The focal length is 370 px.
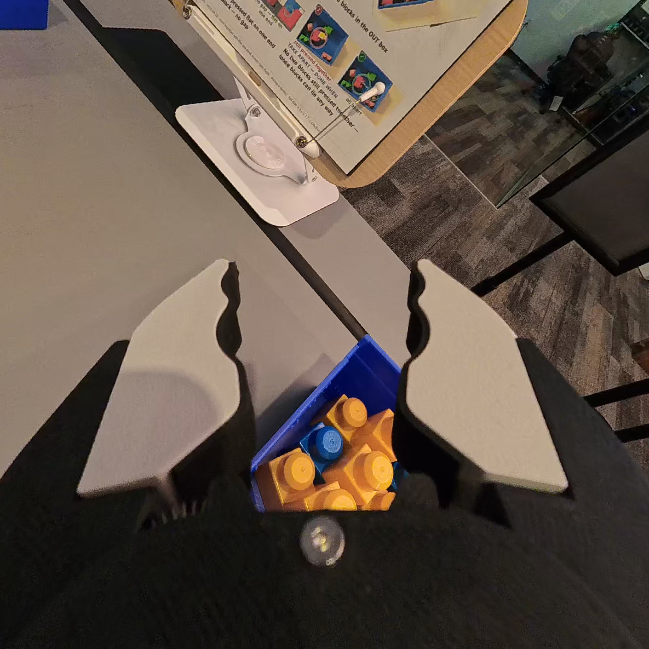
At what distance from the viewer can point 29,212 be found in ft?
1.117

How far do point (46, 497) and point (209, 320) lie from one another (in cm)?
4.7

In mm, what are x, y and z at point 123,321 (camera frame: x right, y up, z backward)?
(-184, 7, -344)

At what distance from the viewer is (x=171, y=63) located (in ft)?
1.689

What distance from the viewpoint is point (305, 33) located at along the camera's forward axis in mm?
333

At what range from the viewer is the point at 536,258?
80.4 centimetres

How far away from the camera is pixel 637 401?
7.349 ft

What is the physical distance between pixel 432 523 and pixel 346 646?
18 mm

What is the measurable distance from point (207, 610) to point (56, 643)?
1.6 centimetres

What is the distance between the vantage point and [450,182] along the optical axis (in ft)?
7.865

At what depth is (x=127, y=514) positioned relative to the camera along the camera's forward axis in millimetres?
61

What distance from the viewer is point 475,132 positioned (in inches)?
122.08

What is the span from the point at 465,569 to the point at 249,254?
422mm

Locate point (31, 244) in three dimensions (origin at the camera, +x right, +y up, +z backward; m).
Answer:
(-0.264, 0.076, -0.331)

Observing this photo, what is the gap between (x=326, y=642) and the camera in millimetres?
46

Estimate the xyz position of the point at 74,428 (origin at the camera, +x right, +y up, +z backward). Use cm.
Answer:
(-4.7, -1.8, -7.3)

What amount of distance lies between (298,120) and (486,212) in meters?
2.454
